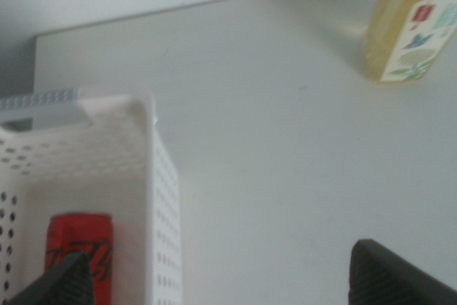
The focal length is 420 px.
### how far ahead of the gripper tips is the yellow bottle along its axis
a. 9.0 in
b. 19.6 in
a

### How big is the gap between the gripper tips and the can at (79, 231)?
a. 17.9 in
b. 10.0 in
b

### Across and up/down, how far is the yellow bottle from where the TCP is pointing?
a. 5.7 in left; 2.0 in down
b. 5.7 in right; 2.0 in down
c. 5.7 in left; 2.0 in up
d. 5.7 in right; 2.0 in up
d

